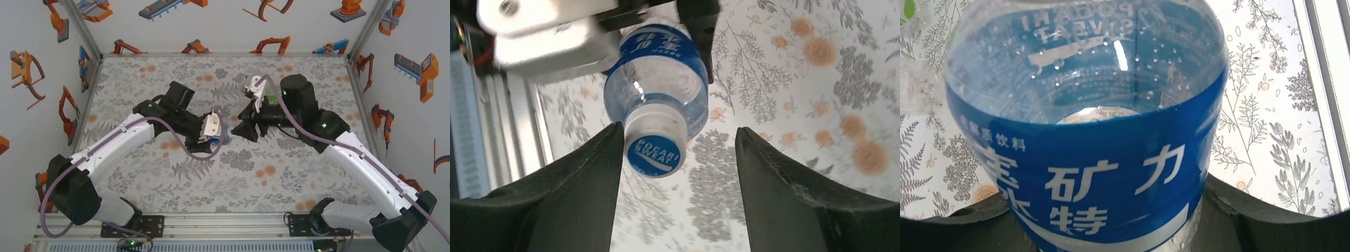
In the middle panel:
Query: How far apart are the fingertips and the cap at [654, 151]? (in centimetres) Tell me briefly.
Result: Something like 1.5 centimeters.
